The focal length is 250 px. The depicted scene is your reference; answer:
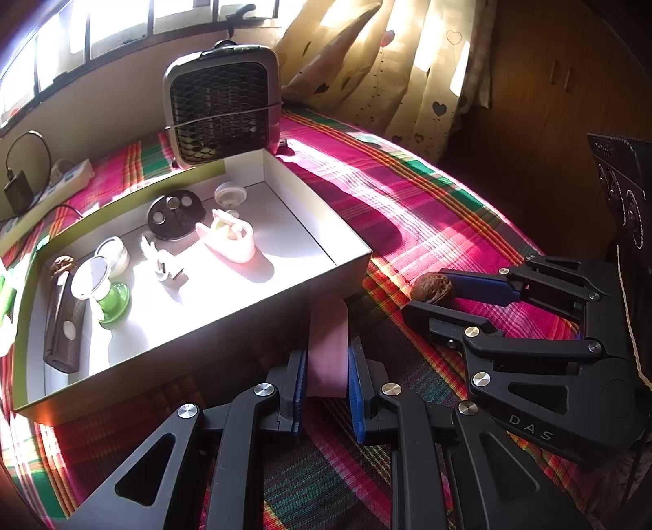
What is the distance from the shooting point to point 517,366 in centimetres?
7.7

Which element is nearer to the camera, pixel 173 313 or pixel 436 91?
pixel 173 313

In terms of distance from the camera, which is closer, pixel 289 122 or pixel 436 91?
pixel 289 122

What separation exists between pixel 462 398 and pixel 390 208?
163 mm

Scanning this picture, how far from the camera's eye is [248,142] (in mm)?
211

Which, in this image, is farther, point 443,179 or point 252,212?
point 443,179

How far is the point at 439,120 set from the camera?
2.030ft

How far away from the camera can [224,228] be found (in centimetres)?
15.7

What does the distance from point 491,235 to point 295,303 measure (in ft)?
0.685

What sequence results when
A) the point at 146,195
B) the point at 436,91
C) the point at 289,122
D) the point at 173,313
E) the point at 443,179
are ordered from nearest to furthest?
the point at 173,313 → the point at 146,195 → the point at 443,179 → the point at 289,122 → the point at 436,91

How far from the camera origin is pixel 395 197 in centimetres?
22.5

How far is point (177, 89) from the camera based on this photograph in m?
0.148

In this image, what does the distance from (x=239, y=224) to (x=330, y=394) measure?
117 mm

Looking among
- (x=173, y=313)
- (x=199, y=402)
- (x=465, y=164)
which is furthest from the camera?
(x=465, y=164)

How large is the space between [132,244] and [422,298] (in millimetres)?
215

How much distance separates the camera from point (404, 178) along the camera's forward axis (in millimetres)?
254

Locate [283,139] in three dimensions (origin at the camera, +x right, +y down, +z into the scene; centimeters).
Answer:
(-5.0, -16.7, 26.8)

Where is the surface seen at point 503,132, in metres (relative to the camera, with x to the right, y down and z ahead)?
(0.589, -0.482, 0.574)

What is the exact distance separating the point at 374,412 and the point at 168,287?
14.0 centimetres

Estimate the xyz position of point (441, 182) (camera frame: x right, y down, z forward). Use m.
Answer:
(0.138, -0.114, 0.263)

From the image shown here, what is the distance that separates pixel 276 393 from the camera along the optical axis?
0.249 feet

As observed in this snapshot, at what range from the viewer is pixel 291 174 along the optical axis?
0.546 feet

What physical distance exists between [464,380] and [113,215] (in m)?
0.276
